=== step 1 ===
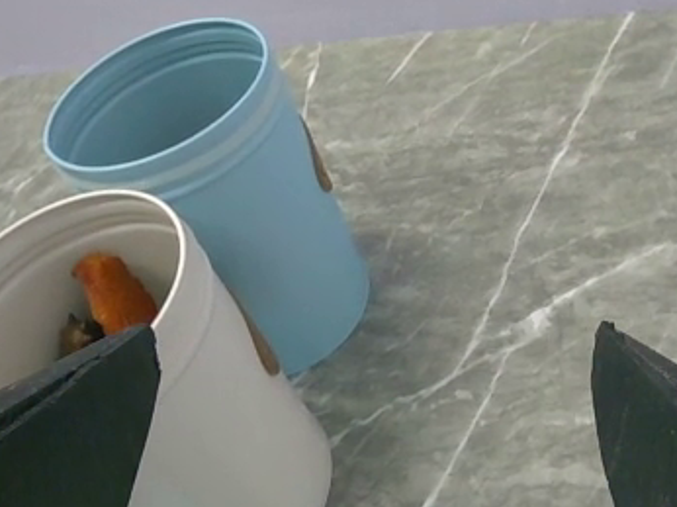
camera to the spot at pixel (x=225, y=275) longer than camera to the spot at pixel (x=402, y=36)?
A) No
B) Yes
A
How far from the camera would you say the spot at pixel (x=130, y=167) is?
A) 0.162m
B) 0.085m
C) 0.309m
C
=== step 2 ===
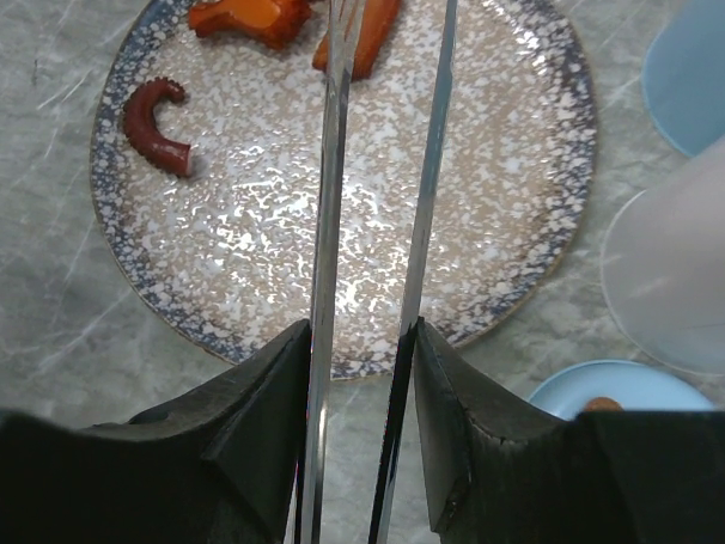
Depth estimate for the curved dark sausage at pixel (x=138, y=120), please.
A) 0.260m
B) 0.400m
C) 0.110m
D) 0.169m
A
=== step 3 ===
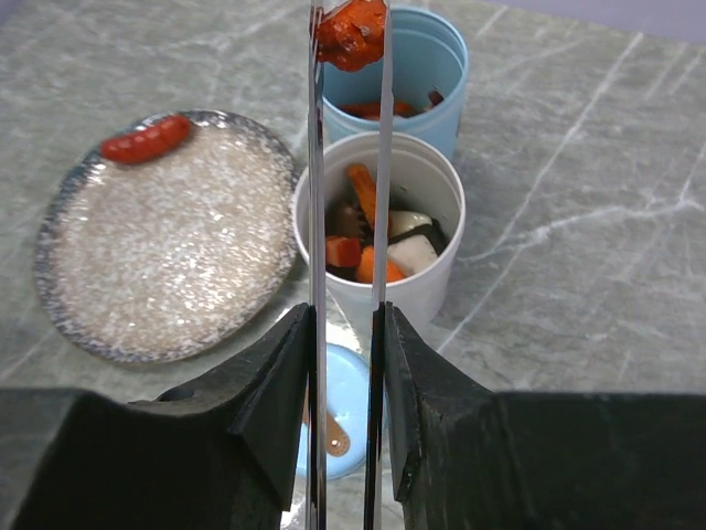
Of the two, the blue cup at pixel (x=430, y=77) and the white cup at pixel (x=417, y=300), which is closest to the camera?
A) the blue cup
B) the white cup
B
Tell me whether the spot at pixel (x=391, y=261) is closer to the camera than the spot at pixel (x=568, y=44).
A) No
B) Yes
B
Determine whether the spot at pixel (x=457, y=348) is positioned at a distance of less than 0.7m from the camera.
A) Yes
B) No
A
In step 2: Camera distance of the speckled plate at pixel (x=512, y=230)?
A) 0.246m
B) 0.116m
A
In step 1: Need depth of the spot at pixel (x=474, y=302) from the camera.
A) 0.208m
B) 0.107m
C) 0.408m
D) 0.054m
C
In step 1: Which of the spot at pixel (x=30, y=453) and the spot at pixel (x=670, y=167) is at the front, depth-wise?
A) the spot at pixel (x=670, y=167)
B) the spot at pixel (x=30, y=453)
B
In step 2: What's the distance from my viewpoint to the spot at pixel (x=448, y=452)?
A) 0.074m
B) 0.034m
A
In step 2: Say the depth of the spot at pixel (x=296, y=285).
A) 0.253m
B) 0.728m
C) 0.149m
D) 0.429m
A
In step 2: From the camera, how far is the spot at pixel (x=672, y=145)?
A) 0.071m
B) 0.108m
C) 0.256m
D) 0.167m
C
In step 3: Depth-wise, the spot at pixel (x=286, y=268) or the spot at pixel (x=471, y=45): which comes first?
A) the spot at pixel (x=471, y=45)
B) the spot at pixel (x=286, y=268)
B
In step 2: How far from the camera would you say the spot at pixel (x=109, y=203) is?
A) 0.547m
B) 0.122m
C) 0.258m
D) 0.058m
C
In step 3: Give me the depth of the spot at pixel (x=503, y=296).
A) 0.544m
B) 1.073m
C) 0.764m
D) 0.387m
D
